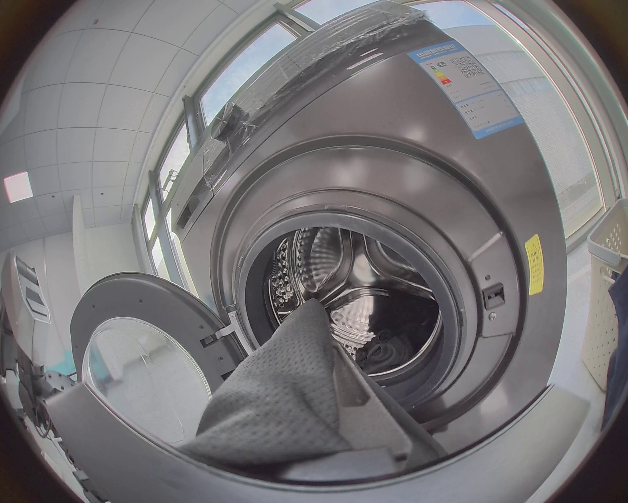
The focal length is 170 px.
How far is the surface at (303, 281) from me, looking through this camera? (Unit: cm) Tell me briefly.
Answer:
The surface at (303, 281) lies at roughly 56.7 cm from the camera.
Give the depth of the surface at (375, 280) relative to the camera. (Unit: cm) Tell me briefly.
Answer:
Along the camera's viewing axis, the surface at (375, 280) is 43.7 cm out.
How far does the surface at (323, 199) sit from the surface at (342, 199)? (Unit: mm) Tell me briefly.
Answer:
The distance of the surface at (342, 199) from the surface at (323, 199) is about 20 mm.
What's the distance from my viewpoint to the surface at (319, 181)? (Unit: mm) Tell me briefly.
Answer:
The surface at (319, 181) lies at roughly 167 mm from the camera.
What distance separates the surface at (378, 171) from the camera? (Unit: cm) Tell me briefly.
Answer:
The camera is separated from the surface at (378, 171) by 13.7 cm.
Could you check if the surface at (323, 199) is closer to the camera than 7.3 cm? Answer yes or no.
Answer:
no
